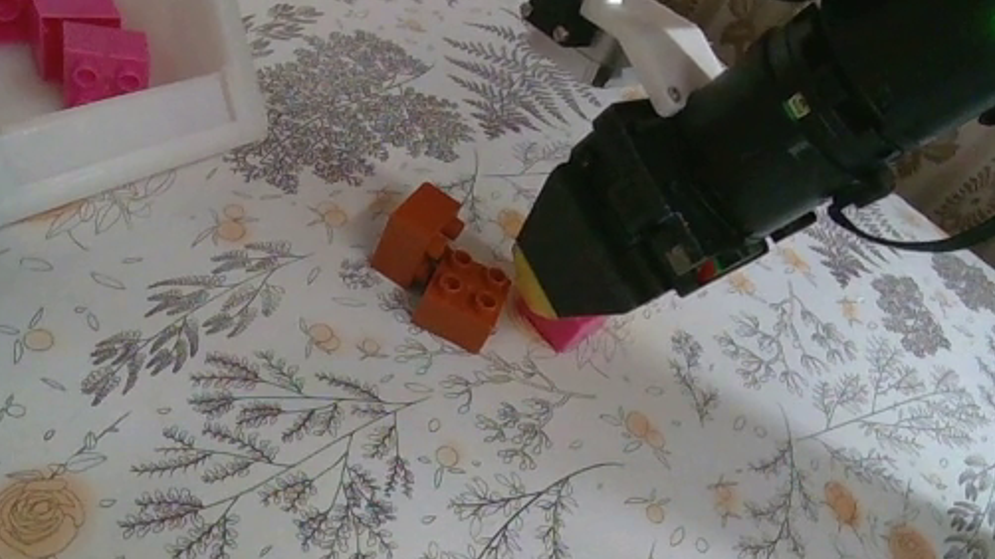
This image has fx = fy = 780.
Ignore everything else; how wide is the orange-brown brick at pixel 464,298, in millimeters? No need to be exact. Leave out the unit.
=> 32
Depth estimate for the pink brick at pixel 108,60, please. [millimeters] No need to be exact. Leave out the unit.
=> 305
Give an estimate of the distance between the orange-brown brick at pixel 464,298 and the pink brick at pixel 108,60. [millimeters] No need to be exact. Leave out the unit.
=> 171
